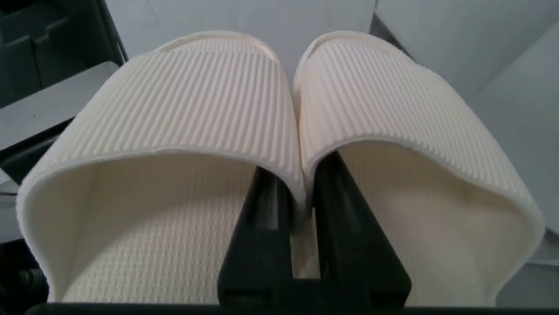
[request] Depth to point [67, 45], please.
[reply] 34.9 cm from the camera.
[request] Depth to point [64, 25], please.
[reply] 35.6 cm from the camera.
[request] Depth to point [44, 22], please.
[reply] 35.7 cm from the camera.
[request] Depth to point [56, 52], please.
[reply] 34.5 cm from the camera.
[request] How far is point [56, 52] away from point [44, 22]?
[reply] That's roughly 5.0 cm.
